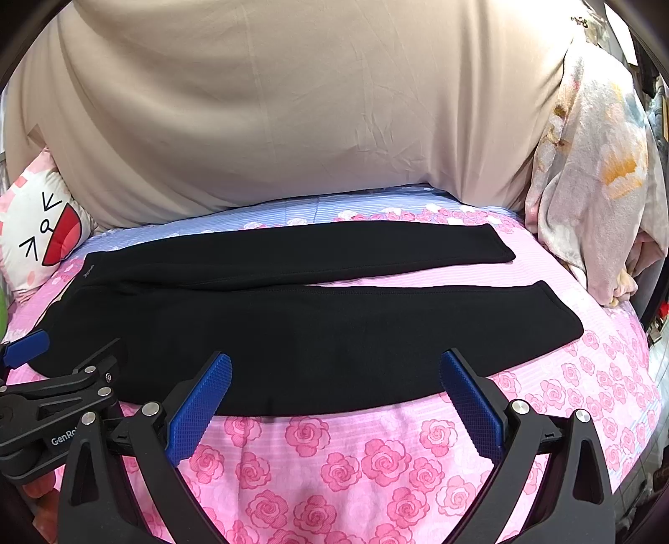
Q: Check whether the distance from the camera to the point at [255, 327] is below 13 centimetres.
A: no
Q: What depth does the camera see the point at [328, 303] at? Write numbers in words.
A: thirty centimetres
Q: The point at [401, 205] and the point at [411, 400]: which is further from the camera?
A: the point at [401, 205]
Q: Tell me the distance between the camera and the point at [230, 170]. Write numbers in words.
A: forty-seven centimetres
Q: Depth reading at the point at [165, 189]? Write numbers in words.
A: forty-nine centimetres
